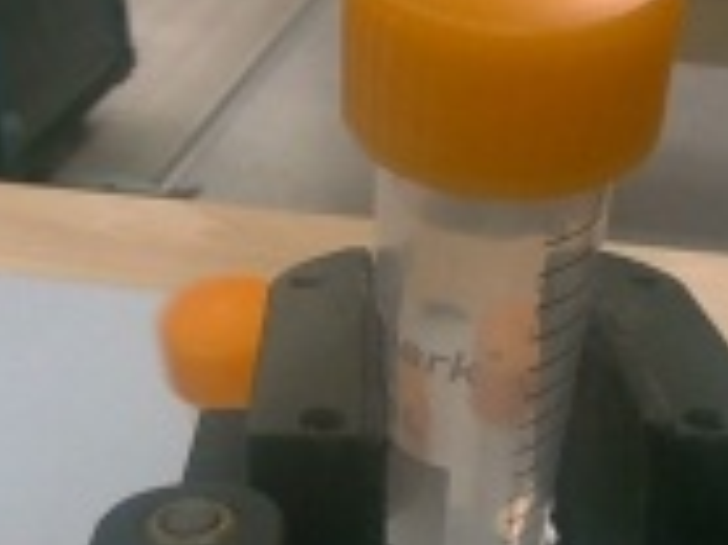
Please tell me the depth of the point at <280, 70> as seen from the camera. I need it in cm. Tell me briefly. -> The camera is 232.3 cm from the point at <280, 70>.
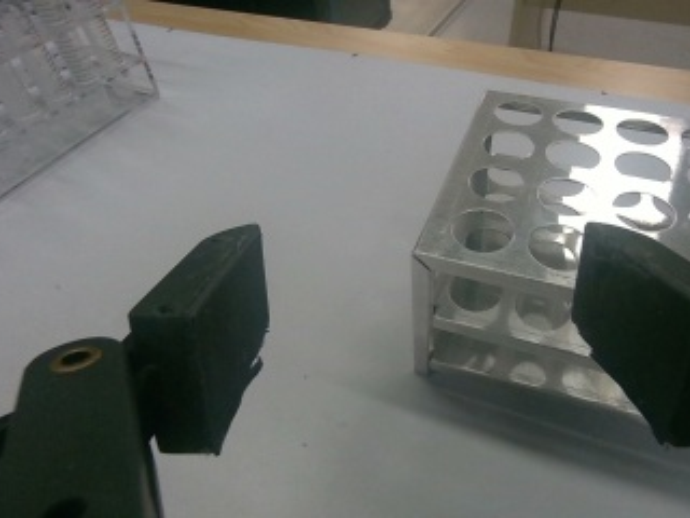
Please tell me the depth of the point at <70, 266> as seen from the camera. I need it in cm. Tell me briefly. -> The camera is 25.7 cm from the point at <70, 266>.
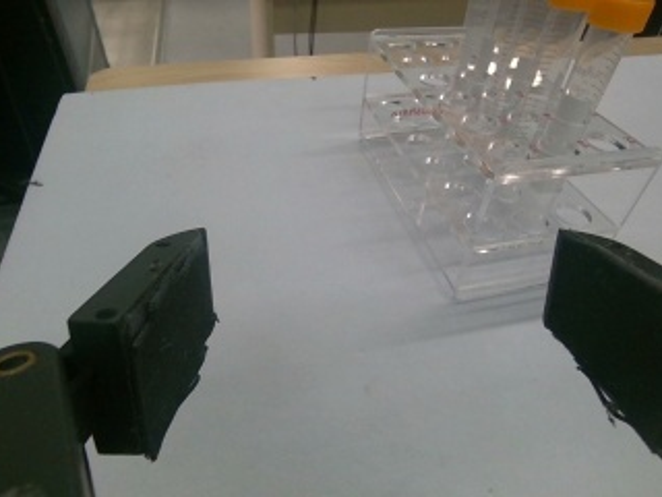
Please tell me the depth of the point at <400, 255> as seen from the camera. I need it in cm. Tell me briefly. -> The camera is 23.5 cm from the point at <400, 255>.
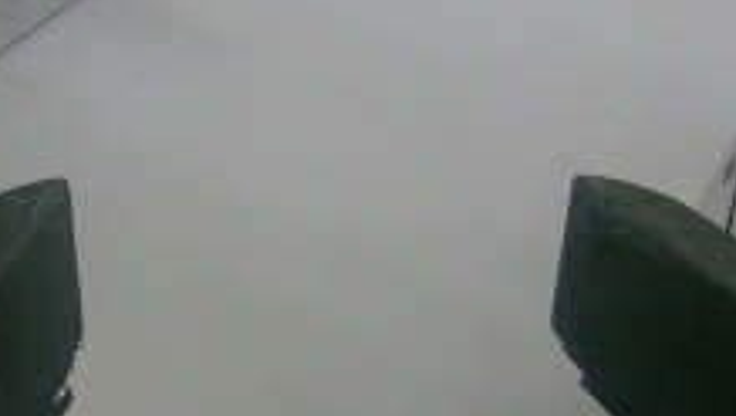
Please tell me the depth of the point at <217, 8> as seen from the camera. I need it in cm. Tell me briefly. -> The camera is 32.6 cm from the point at <217, 8>.
